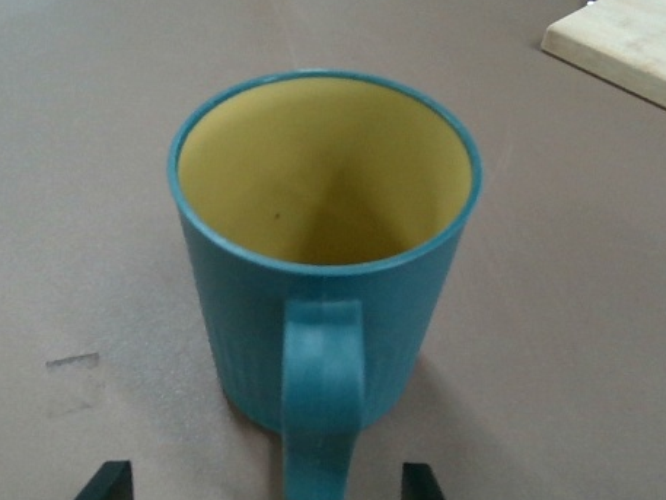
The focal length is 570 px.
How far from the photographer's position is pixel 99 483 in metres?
0.133

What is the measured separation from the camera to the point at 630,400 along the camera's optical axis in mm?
216

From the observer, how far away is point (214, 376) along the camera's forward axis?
0.694ft

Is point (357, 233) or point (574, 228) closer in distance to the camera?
point (357, 233)

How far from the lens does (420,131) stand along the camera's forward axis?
6.91 inches

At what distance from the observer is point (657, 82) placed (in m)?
0.352

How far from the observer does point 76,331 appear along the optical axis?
221 mm

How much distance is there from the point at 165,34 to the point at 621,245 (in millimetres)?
311

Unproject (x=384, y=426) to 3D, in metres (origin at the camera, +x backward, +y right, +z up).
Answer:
(-0.202, 0.018, -0.064)

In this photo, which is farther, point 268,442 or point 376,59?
point 376,59

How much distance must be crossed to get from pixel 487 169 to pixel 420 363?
130mm

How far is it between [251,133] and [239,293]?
0.219 ft

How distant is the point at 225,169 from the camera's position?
17.9cm

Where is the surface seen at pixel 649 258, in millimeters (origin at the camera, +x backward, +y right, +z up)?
(-269, 146, -4)

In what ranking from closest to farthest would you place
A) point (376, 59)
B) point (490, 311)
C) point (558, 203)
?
point (490, 311), point (558, 203), point (376, 59)

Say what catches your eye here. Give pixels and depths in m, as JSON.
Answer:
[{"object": "cup", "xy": [327, 314], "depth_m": 0.127}]

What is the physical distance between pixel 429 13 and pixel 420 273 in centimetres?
34.4

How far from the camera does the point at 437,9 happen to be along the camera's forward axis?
43.0 cm
